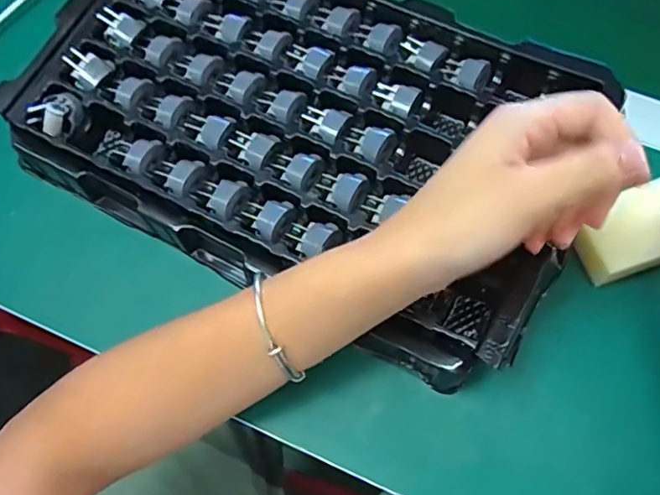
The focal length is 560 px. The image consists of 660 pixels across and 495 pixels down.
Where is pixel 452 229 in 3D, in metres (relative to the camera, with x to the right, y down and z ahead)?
(0.056, -0.007, 0.254)

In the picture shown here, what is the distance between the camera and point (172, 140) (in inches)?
14.69

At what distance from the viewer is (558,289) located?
363 mm

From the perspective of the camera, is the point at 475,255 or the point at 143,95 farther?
the point at 143,95

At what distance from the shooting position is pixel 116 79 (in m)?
0.397

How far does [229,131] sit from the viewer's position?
37.3 centimetres

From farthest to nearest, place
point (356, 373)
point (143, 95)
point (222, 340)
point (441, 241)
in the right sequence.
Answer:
1. point (143, 95)
2. point (356, 373)
3. point (222, 340)
4. point (441, 241)

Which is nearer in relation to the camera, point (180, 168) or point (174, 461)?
point (180, 168)

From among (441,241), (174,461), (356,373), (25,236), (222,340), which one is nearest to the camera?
(441,241)

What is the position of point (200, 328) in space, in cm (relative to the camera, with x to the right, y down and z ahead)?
(-6.8, 4.4, 29.1)

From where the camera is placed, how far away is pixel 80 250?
59.9cm

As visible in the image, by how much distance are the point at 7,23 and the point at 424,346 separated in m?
0.422

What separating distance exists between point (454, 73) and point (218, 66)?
15.8cm

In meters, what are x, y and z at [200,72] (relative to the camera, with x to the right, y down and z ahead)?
(-0.085, -0.113, 0.391)

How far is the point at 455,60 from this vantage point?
15.32 inches

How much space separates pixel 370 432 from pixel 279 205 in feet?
0.503

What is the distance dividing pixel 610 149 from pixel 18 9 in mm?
467

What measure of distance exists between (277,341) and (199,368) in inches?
1.72

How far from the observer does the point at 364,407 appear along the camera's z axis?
1.136 ft

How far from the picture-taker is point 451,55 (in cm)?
38.8

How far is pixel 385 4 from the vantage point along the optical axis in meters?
0.398

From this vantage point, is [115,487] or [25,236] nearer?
[115,487]

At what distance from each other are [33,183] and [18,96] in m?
0.158
